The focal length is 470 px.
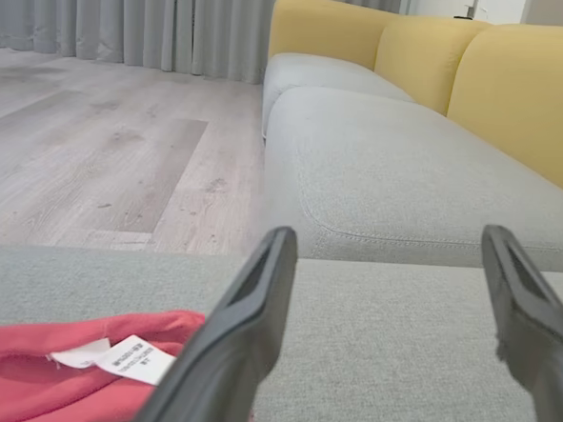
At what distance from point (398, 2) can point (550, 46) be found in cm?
270.7

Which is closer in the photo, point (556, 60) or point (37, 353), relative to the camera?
point (37, 353)

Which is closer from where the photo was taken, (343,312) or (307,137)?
(343,312)

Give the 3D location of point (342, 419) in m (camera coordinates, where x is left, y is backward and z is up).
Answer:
(-0.032, -0.244, -0.110)

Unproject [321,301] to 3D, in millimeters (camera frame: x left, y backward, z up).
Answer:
(-30, -355, -69)

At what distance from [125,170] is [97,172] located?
8.0 centimetres

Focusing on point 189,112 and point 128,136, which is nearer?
point 128,136

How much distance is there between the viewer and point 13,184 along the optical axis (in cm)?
143.8

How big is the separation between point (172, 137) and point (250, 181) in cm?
54.6

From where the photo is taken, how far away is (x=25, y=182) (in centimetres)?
145.7

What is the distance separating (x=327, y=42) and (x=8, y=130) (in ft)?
5.332

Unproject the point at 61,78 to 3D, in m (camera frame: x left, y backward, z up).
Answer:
(1.174, -2.826, 0.723)

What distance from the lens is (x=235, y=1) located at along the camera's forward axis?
11.214 ft

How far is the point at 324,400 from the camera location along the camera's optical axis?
0.256 metres

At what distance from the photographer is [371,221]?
1.961 ft

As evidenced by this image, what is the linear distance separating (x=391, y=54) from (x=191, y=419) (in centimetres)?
252.8

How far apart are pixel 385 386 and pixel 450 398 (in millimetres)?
39

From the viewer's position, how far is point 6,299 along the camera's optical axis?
34.9 cm

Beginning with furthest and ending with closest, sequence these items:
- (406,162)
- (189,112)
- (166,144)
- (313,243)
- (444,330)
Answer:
(189,112)
(166,144)
(406,162)
(313,243)
(444,330)

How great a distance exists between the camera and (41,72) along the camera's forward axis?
2887mm

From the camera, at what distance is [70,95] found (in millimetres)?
2485

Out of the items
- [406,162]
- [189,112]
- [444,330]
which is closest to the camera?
[444,330]

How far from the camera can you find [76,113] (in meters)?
2.180
